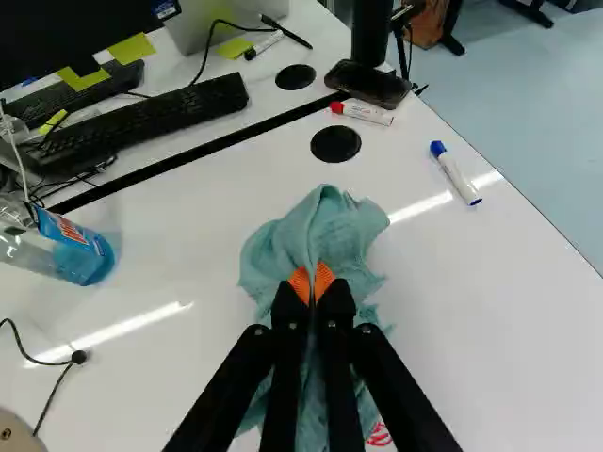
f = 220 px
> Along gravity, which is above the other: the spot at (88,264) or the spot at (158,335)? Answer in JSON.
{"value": "spot at (88,264)"}
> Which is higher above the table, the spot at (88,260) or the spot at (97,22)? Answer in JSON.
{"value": "spot at (97,22)"}
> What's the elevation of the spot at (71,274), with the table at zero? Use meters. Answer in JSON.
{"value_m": 0.041}
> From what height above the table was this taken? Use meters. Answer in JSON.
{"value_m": 0.296}
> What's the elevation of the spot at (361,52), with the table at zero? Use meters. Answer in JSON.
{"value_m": 0.034}
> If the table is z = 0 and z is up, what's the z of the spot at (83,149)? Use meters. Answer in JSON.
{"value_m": 0.033}
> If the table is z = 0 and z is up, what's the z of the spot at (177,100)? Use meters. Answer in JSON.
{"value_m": 0.027}
